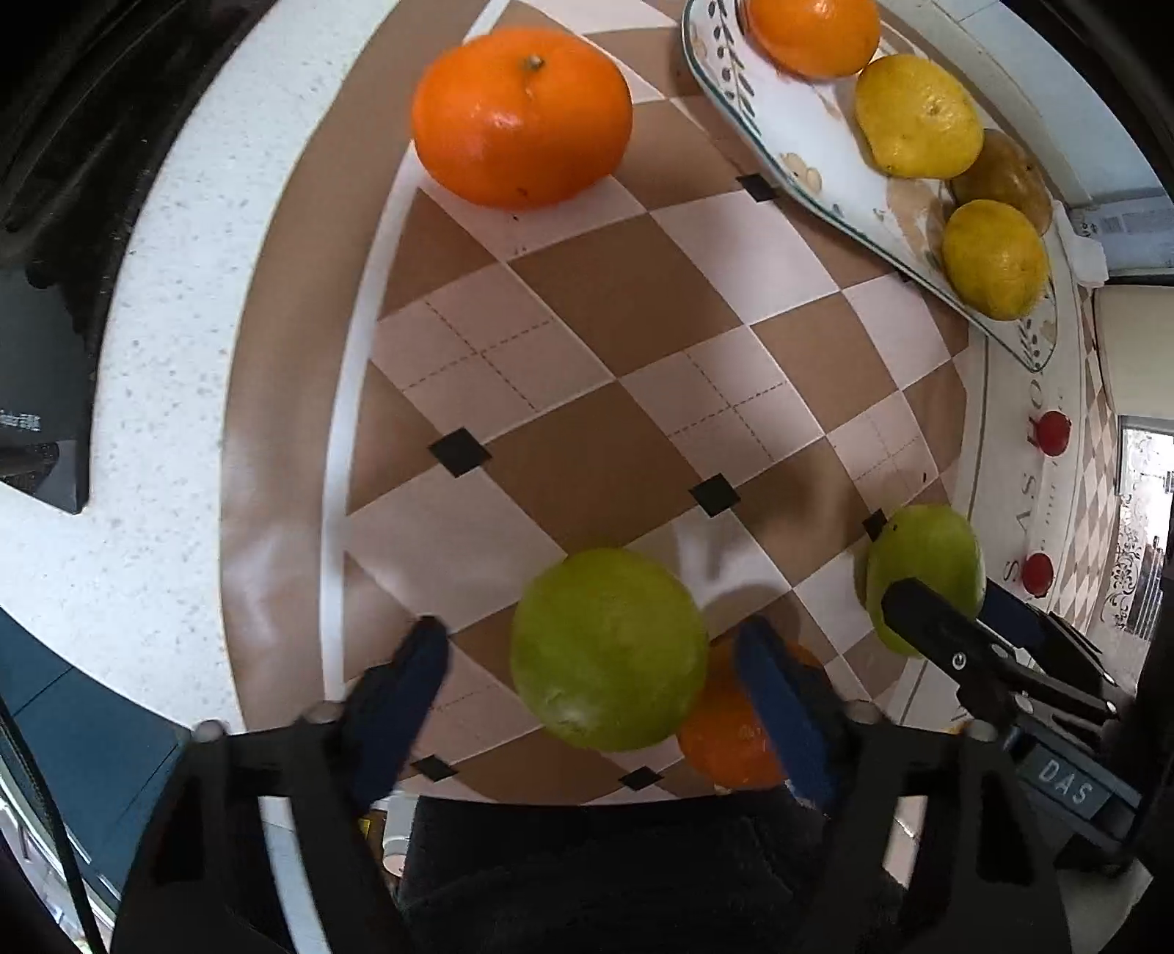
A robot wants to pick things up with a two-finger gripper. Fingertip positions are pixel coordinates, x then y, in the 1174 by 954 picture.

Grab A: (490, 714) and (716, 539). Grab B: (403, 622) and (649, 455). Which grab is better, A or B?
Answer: A

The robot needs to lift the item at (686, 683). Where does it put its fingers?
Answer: [[479, 681], [712, 571]]

